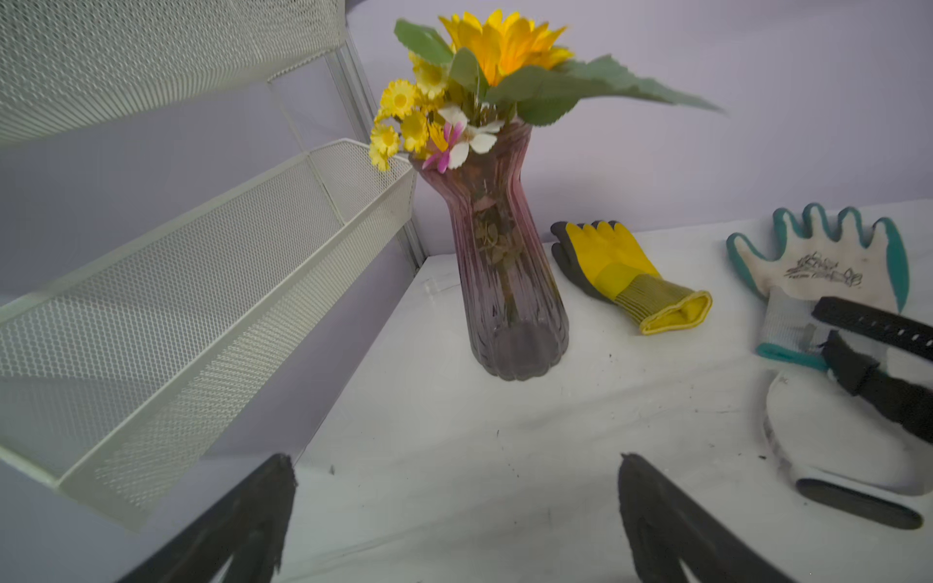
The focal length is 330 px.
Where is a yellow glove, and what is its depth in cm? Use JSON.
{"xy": [662, 306], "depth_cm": 30.5}
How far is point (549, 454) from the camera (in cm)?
26.5
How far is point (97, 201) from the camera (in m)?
0.240
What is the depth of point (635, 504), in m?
0.087
